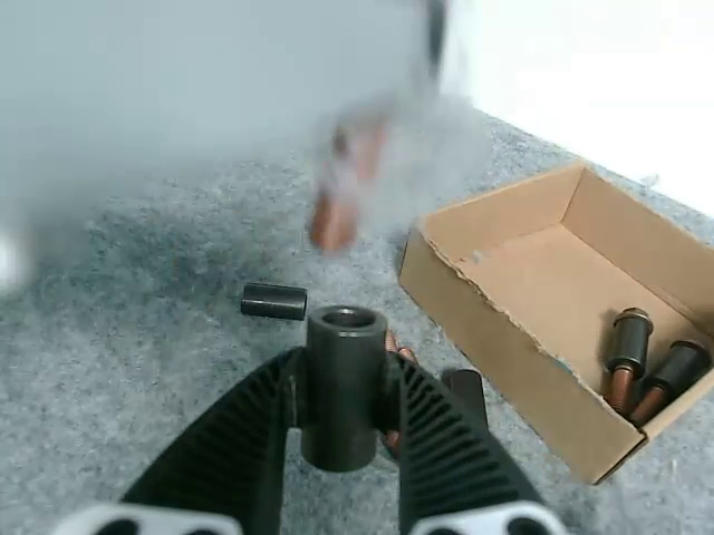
Of the two, pixel (619, 515) and the black sleeve @ (344, 346), the one nearest the camera is the black sleeve @ (344, 346).
The distance from the camera to the loose sleeve @ (273, 301) exceeds that to pixel (350, 429) by 16.9 centimeters.
The depth of pixel (222, 253) is 31.7 centimeters.
The 3D distance between the black sleeve @ (344, 346) and pixel (647, 234) comes to 30.0 centimeters.
The estimated depth of pixel (647, 234) from the camera is 34.0 centimeters.
The camera sees pixel (495, 75) at a depth of 51.1 centimeters.
Pixel (553, 387) appears at a camera distance of 23.8 centimeters.
